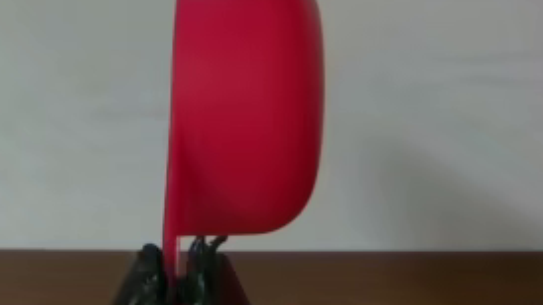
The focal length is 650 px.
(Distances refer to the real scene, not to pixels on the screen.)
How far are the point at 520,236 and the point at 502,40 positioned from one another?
0.497 feet

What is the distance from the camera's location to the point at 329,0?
40.7 centimetres

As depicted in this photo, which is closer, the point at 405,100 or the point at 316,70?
the point at 316,70

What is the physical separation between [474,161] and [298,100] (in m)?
0.386

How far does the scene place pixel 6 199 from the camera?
560 mm

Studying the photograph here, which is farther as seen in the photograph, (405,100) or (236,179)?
(405,100)

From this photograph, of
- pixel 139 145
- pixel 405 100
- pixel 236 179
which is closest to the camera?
pixel 236 179

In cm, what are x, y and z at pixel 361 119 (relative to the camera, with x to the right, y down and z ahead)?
(5.9, -2.3, 45.3)

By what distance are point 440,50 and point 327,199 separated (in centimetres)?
14.2

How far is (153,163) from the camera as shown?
50.5 centimetres

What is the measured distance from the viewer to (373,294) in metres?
0.485

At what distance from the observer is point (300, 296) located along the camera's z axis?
49.4cm

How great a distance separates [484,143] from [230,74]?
386mm

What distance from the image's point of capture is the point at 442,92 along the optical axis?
43.2cm

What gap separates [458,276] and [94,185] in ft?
0.936

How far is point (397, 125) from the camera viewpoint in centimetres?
45.2

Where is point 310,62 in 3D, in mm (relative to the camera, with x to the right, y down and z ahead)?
(5, -14, 97)

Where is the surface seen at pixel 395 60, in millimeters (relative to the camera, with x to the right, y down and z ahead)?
(77, -60, 424)

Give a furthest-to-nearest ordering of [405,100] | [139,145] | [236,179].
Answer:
[139,145] → [405,100] → [236,179]

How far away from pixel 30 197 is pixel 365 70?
0.313 metres

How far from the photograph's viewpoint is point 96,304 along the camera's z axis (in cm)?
52.6

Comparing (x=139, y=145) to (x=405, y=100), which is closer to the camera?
(x=405, y=100)

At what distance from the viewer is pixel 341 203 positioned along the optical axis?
0.496 meters
